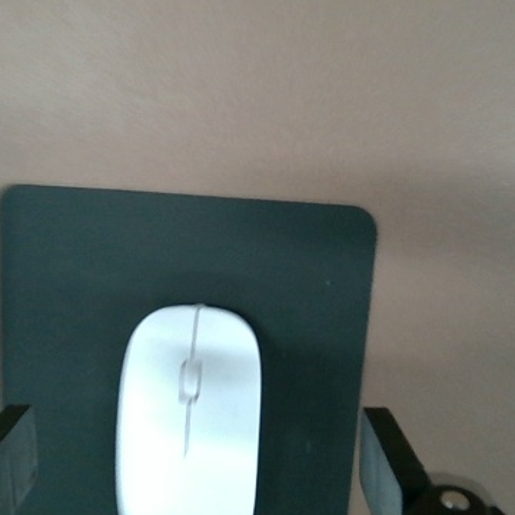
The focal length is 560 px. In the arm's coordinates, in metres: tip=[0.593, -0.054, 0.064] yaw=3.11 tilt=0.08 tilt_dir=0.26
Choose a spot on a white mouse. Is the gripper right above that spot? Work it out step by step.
White mouse: at (190, 382)
Going straight down, the gripper lands at: (216, 371)
Offset right in the image ≈ -0.010 m
Offset up in the image ≈ -0.004 m
Image right, in the arm's axes = (cos(yaw), sin(yaw)) = (cos(3.11), sin(3.11)) = (-1.000, 0.032)
Image up, in the arm's axes = (-sin(yaw), cos(yaw)) = (-0.032, -1.000)
Move = offset right × image right + offset up × image up = -0.010 × (-1.000, 0.032) + (-0.004) × (-0.032, -1.000) = (0.010, 0.004) m
Target = tip + move = (0.593, -0.054) + (0.010, 0.004) = (0.603, -0.050) m
Length of the move = √(0.010² + 0.004²) = 0.011 m
Lined up (within 0.02 m)? 0.011 < 0.02, so yes
